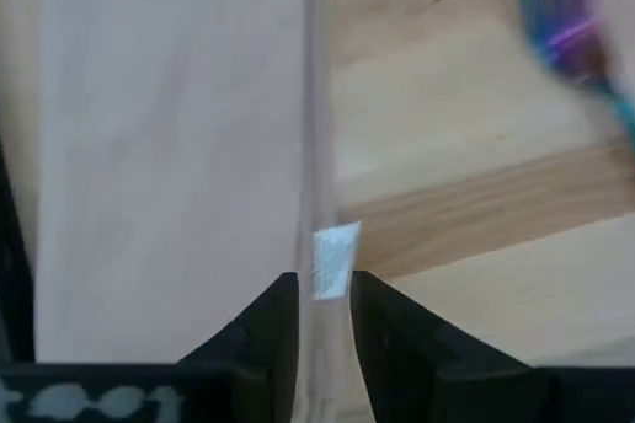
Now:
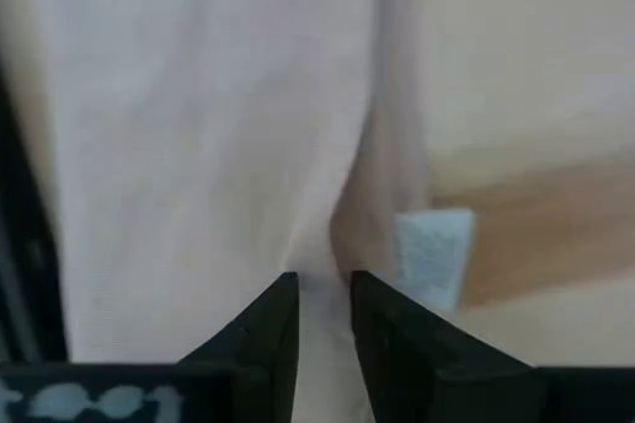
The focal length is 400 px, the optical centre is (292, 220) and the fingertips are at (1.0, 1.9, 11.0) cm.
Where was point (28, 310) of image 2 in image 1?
out of view
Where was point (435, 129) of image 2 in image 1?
[339, 165]
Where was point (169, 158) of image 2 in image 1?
[140, 180]
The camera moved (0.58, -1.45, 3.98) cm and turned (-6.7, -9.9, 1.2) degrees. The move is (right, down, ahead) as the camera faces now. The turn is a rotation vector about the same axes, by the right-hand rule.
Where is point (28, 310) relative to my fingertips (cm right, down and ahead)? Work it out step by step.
Match in image 1: out of view, so can't triangulate
Depth ~ 13.8 cm
Right of the camera = (x - centre x) * depth / focal length = (28 - 292) * 13.8 / 400 = -9.1 cm
Down from the camera = (y - centre y) * depth / focal length = (310 - 220) * 13.8 / 400 = 3.1 cm
Offset = (right, down, depth) - fingertips = (-9.1, 3.1, 13.8) - (1.0, 1.9, 11.0) = (-10.1, 1.2, 2.8) cm
Between the fingers? no
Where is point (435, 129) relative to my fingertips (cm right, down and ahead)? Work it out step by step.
Match in image 1: (339, 165)
Lens distortion: small
Corrected for the turn = (339, 165) rotated by (6.7, 9.9, -1.2) degrees = (412, 111)
Shift in x = 412 - 435 = -23 px
Pixels from centre = 412 - 292 = 120 px
Depth = (focal length * move right - pixels from centre * move ahead) / shift = (400 * 0.58 - 120 * 3.98) / (-23) = (232 - 477.6) / (-23) = -245.6 / (-23) = 10.7 cm
Right of the camera = (x - centre x) * depth / focal length = (435 - 292) * 10.7 / 400 = 3.8 cm
Down from the camera = (y - centre y) * depth / focal length = (129 - 220) * 10.7 / 400 = -2.4 cm
Offset = (right, down, depth) - fingertips = (3.8, -2.4, 10.7) - (1.0, 1.9, 11.0) = (2.8, -4.3, -0.3) cm
Between the fingers? no
